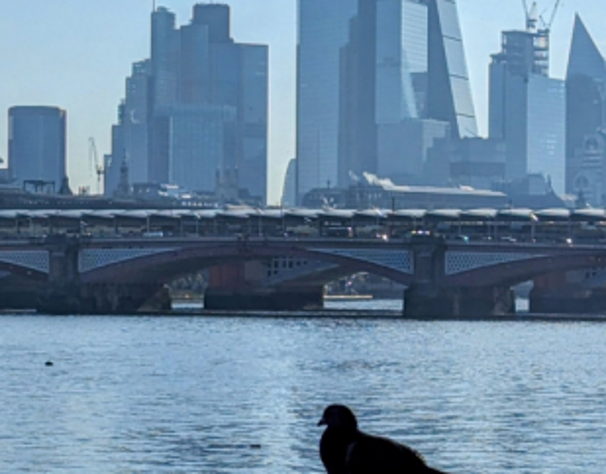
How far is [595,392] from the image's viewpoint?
6892 cm

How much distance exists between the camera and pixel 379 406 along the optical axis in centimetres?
6202

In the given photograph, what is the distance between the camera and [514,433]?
52149mm

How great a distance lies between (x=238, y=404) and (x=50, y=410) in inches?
254

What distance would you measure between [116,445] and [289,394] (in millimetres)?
19435

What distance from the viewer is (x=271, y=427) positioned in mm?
54694

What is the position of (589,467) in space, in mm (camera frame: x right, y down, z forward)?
(6514, 5247, 43174)

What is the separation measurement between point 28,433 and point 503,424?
1360 cm

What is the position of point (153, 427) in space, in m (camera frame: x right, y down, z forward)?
(-4.24, 5.45, 54.59)

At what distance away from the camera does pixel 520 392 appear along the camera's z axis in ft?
226

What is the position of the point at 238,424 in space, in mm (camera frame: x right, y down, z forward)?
(-1890, 5484, 55957)

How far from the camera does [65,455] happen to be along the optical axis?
46.5 meters

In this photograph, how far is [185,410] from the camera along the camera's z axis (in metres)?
61.2

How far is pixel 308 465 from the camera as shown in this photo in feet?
147
